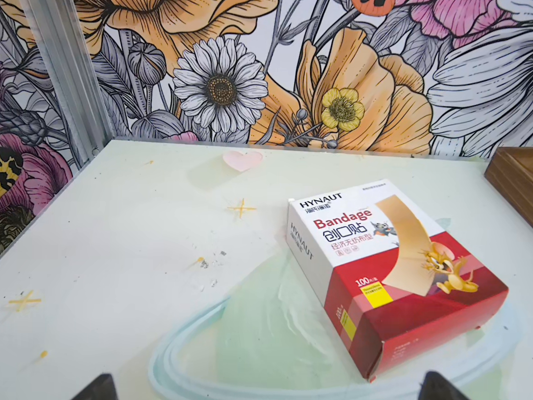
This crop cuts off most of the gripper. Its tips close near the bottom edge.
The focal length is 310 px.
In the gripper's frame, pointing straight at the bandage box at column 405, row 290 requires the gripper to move down.
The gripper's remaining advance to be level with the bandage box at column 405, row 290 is 10cm.
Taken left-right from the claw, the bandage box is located 9cm to the right.
